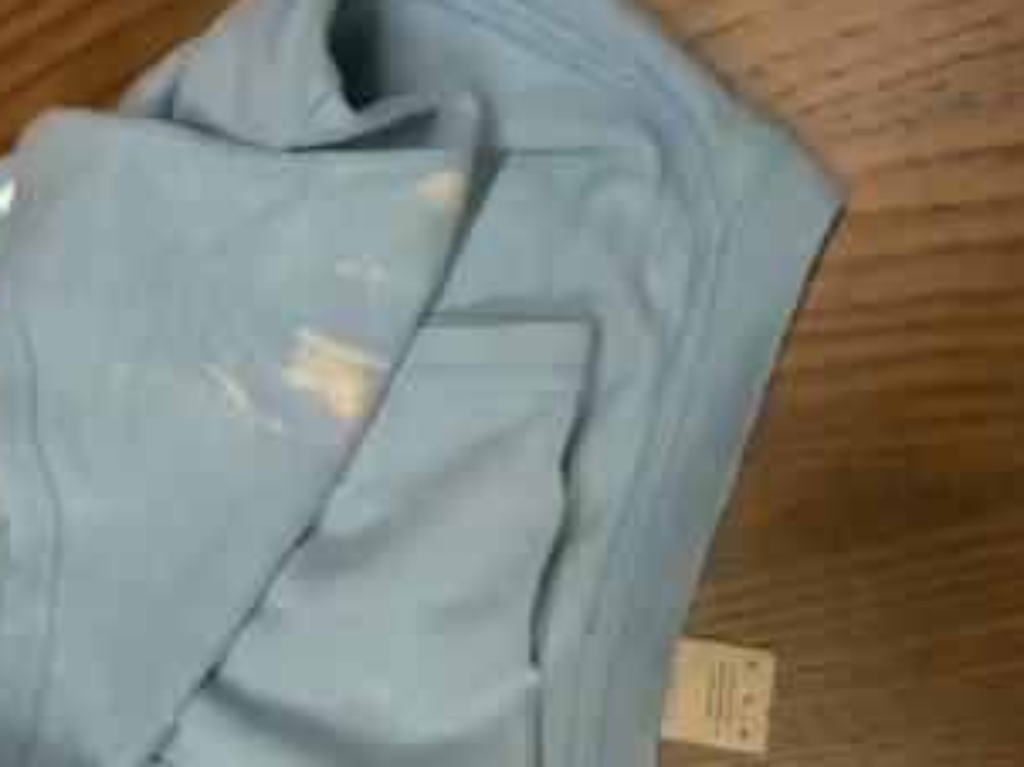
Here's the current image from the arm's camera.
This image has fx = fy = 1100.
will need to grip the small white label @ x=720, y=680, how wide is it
~23 mm

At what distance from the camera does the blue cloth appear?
~280 mm

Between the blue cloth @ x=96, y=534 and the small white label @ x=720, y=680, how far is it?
~159 mm

